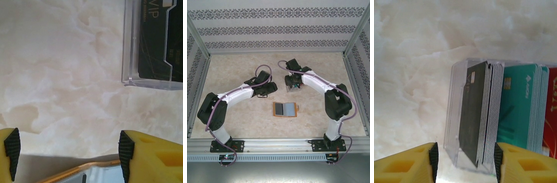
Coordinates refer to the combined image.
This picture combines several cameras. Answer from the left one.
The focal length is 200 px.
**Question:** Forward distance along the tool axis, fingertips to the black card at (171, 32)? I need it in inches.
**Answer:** The black card at (171, 32): 4.5 in.

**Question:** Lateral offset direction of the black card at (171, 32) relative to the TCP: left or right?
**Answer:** Should be right.

